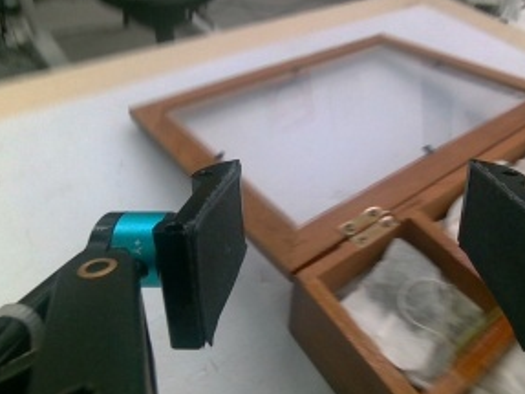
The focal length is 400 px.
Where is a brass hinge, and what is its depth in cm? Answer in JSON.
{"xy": [375, 220], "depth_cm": 18.2}
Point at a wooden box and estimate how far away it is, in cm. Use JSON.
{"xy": [353, 127], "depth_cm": 31.3}
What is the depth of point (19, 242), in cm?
21.2
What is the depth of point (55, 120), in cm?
28.7
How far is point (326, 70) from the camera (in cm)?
36.6
